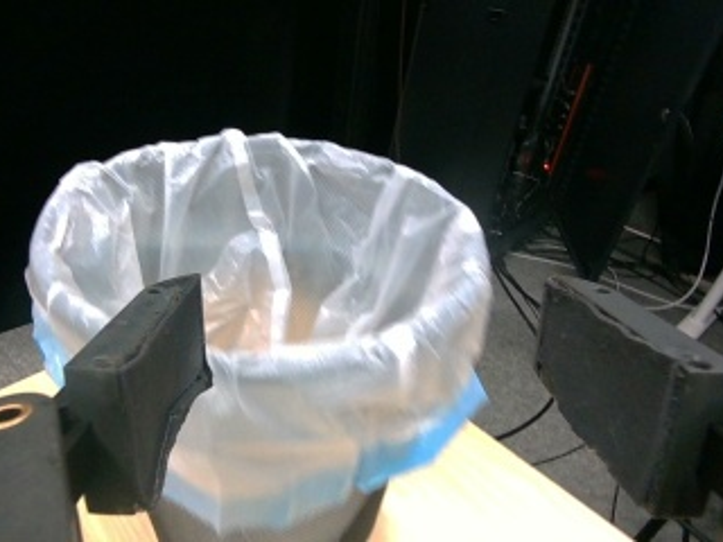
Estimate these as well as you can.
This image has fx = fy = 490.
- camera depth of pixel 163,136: 119 centimeters
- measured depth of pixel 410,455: 23 centimeters
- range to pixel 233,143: 34 centimeters
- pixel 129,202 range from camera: 31 centimeters
